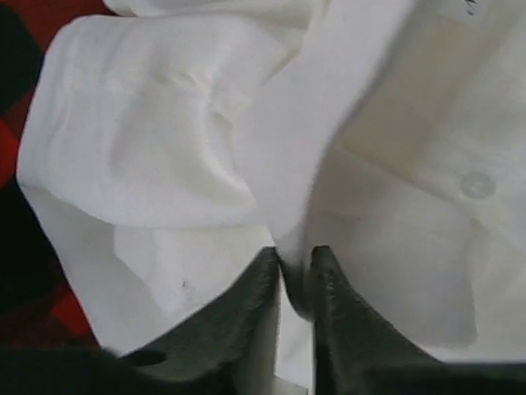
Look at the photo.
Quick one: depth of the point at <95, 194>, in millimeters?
189 millimeters

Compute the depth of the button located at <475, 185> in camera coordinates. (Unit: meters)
0.168 meters

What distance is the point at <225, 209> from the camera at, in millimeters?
167 millimeters

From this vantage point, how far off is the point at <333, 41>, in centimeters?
13.9 centimeters

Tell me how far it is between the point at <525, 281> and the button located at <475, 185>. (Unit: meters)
0.044 meters

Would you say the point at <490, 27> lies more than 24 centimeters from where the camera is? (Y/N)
N

